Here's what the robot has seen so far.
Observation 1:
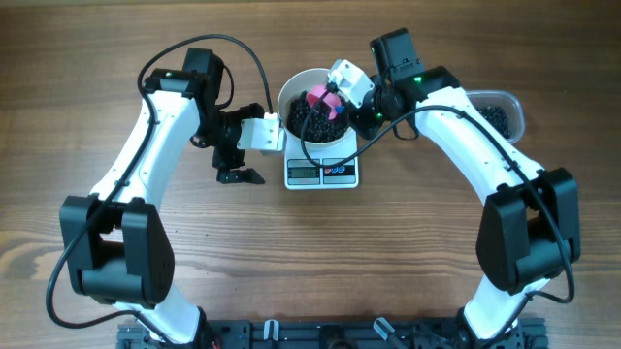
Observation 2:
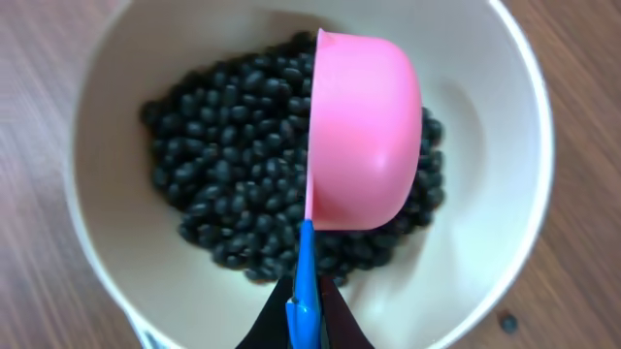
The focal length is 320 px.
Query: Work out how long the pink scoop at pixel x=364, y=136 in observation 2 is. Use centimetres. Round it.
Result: about 7 centimeters
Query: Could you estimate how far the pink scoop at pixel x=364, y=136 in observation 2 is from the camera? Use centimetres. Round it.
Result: about 10 centimeters
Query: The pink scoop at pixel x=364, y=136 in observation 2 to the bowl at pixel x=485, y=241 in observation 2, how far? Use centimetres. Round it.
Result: about 6 centimeters
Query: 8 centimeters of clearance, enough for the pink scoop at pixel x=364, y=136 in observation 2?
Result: yes
